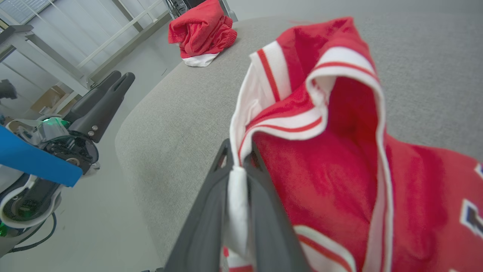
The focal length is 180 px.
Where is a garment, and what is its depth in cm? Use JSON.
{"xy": [200, 30], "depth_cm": 36.1}
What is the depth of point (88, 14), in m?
2.176
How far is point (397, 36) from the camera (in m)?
0.237
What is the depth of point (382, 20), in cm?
27.4
